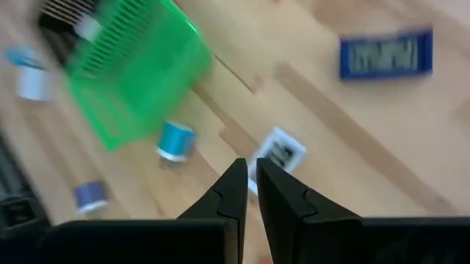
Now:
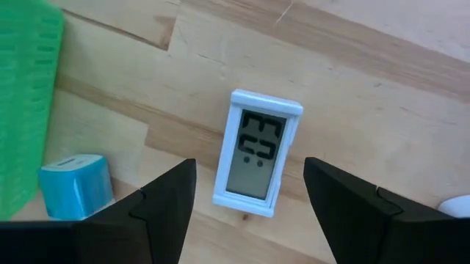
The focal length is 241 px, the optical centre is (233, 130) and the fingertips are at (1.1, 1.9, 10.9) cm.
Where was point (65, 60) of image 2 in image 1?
[204, 78]
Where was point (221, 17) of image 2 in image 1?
[288, 90]
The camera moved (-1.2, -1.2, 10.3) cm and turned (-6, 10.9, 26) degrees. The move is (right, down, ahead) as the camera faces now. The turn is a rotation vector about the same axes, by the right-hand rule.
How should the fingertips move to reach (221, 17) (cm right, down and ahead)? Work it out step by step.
Match in image 1: (288, 90)
Lens distortion: small
With the camera's turn undone = (288, 90) rotated by (6, -10.9, -26) degrees = (215, 55)
Shift in y = 55 - 17 = 38 px
Pixels from centre = 55 - 130 = -75 px
Depth = (focal length · move down - pixels from centre · move ahead) / shift = (241 · (-1.2) - (-75) · 10.3) / 38 = (-289.2 - (-772.5)) / 38 = 483.3 / 38 = 12.7 cm
Right of the camera = (x - centre x) · depth / focal length = (221 - 233) · 12.7 / 241 = -0.6 cm
Down from the camera = (y - centre y) · depth / focal length = (17 - 130) · 12.7 / 241 = -6.0 cm
Offset = (right, down, depth) - fingertips = (-0.6, -6.0, 12.7) - (1.1, 1.9, 10.9) = (-1.7, -7.9, 1.8) cm
Between the fingers? no
